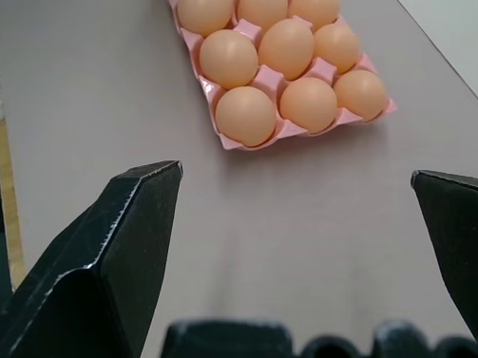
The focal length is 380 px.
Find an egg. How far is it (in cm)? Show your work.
Position in the image: (244, 114)
Edge pixels: (218, 101), (274, 129)
Apparent size = sqrt((274 - 218)^2 + (129 - 101)^2) = 63 px
Real size: about 3.8 cm
Depth = focal length * real size / apparent size = 380 * 3.8 / 63 = 22.9 cm
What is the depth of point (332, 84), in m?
0.278
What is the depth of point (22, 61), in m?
0.266
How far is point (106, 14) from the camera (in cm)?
30.8
